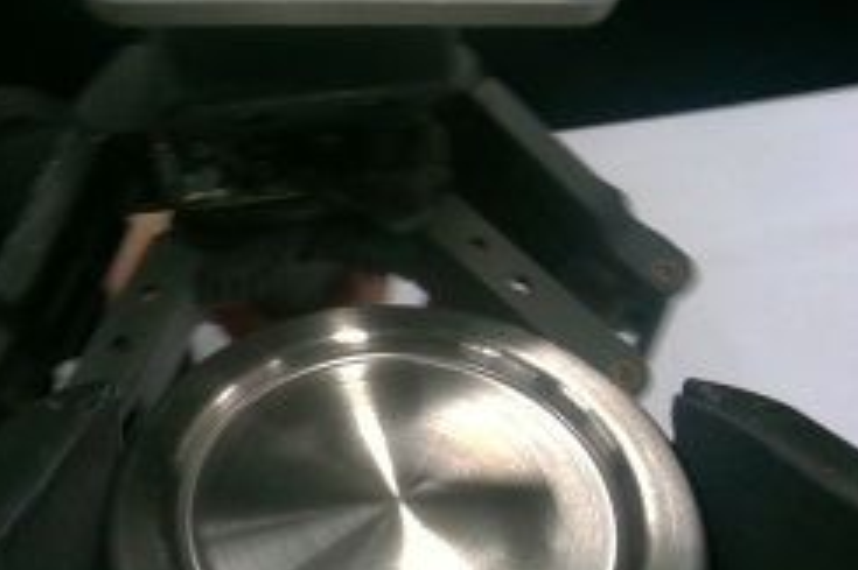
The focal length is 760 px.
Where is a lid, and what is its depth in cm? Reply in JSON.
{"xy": [400, 526], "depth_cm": 8.4}
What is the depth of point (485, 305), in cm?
13.3
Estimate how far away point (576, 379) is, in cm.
9.4
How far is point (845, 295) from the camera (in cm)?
36.1
